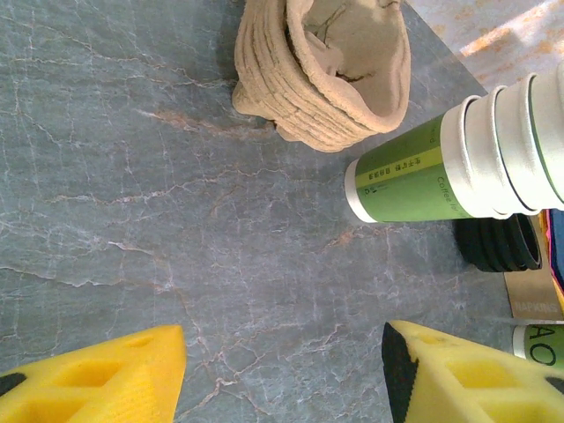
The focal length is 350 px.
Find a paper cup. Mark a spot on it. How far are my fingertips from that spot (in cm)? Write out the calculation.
Where the fingertips would meet: at (282, 340), depth ≈ 9.4 cm
Paper cup: at (515, 137), depth ≈ 19.3 cm
Ahead = object depth - fingertip depth = 19.3 - 9.4 = 9.9 cm
Right of the fingertips ≈ 13.3 cm
Down from the fingertips ≈ -7.7 cm
Total distance = sqrt(ahead^2 + right^2 + down^2) = sqrt(9.9^2 + 13.3^2 + (-7.7)^2) = 18.3 cm
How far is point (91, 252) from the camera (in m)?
0.17
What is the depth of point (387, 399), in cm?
29.5
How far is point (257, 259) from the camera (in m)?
0.24
